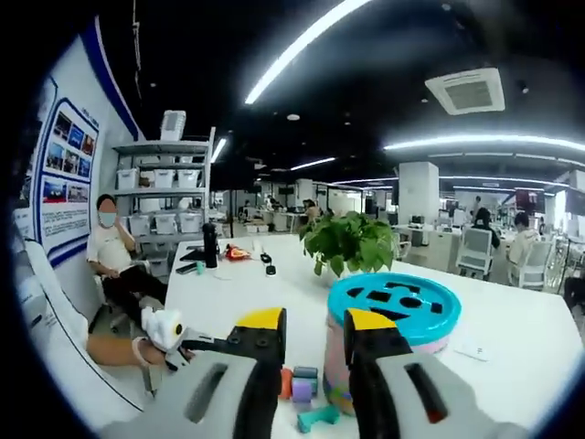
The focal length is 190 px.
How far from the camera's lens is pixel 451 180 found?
178.69 inches

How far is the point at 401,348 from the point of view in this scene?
63mm

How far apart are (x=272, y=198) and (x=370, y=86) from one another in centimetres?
506.6

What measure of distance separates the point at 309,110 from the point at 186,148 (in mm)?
2069

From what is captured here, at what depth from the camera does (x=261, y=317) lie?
3.32 inches

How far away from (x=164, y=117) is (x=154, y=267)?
1.930 meters

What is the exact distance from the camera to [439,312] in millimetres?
194

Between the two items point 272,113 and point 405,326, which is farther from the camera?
point 272,113

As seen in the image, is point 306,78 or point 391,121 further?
point 391,121

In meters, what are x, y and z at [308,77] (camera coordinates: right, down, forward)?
(-0.005, -1.917, 1.975)

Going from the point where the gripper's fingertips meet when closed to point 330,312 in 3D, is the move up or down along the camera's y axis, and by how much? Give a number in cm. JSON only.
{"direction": "down", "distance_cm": 5.9}

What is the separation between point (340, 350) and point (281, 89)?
299.8 cm

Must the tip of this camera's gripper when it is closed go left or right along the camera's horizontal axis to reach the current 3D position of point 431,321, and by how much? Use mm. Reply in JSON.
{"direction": "right", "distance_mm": 136}

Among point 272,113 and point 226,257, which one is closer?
point 226,257

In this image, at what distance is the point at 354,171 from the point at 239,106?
4086 millimetres

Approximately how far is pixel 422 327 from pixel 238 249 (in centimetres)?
105.5

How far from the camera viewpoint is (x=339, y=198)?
241.81 inches

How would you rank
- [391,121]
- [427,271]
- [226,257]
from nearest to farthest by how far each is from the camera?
[427,271] → [226,257] → [391,121]

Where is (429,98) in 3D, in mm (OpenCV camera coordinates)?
(1691, -1769, 1871)

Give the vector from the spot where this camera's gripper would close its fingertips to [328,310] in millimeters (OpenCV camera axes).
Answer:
(15, 59, 108)

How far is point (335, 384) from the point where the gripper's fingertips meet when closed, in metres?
0.198

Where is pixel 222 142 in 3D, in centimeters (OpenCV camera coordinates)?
(-210.8, -200.2, 405.5)

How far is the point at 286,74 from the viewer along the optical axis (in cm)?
192.9

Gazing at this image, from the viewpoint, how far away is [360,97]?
2.324 metres

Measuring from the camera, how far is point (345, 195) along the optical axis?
6.047m

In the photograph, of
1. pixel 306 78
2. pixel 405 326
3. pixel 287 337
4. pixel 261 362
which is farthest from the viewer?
pixel 306 78

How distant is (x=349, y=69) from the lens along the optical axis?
5.634 feet
